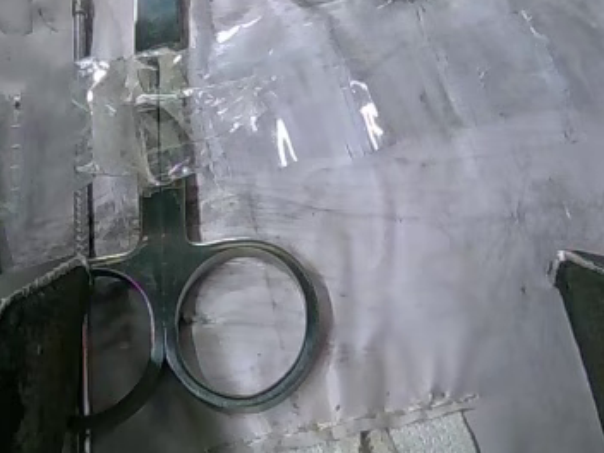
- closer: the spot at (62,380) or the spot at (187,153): spot at (62,380)
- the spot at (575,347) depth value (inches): 3.8
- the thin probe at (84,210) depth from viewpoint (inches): 4.3
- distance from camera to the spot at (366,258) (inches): 4.1
